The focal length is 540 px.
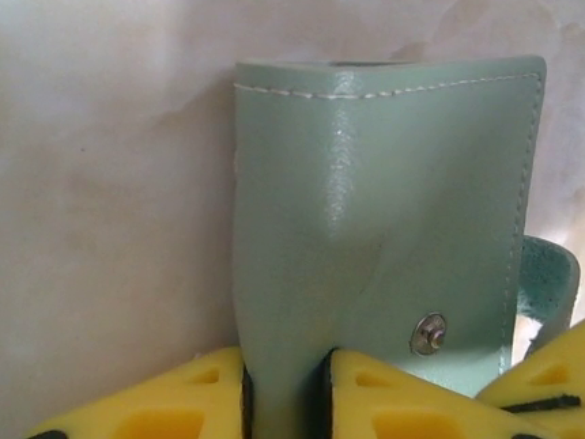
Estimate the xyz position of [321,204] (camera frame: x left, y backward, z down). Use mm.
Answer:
(-4, -75, -2)

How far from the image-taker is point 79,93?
0.071 meters

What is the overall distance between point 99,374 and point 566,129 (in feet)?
0.433

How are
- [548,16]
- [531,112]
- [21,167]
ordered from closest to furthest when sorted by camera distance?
[21,167] < [531,112] < [548,16]

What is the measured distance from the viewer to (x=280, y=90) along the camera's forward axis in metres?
0.070

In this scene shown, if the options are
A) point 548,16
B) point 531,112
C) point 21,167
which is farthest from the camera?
point 548,16

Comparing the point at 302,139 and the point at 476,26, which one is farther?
the point at 476,26

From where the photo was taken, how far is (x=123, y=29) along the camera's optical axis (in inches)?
2.82

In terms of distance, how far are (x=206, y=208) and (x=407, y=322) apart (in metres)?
0.043

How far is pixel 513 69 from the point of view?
9.8cm

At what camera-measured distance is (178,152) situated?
0.082 metres

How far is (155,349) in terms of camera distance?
0.089 meters

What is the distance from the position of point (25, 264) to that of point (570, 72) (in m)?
0.138

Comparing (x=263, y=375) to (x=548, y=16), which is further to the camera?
(x=548, y=16)

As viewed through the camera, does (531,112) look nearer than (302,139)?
No

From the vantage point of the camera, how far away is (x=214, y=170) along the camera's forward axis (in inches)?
3.39

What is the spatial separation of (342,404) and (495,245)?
0.055m

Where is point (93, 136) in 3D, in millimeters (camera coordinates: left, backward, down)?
(28, -73, -12)

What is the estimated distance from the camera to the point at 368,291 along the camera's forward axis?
0.089 metres

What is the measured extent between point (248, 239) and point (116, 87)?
0.029m

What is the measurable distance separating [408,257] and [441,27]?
0.162 feet

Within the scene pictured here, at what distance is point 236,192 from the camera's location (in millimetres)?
82

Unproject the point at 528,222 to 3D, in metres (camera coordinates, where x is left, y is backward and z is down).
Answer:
(-0.064, -0.147, 0.001)
